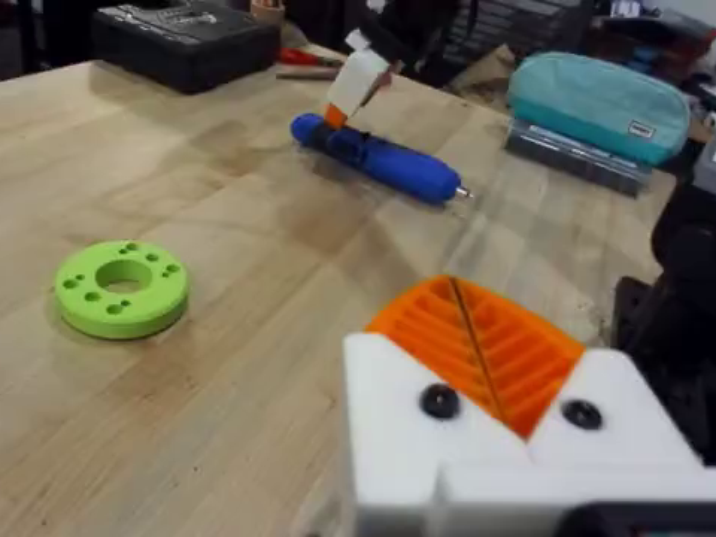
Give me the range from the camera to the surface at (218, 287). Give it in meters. Around 0.418 meters.
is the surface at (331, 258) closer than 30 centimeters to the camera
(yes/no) No.
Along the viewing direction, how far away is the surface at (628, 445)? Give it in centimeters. 10.7 centimeters.
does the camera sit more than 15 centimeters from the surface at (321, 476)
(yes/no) Yes.
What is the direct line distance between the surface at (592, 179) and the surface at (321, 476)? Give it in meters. Somewhere around 0.622 meters.
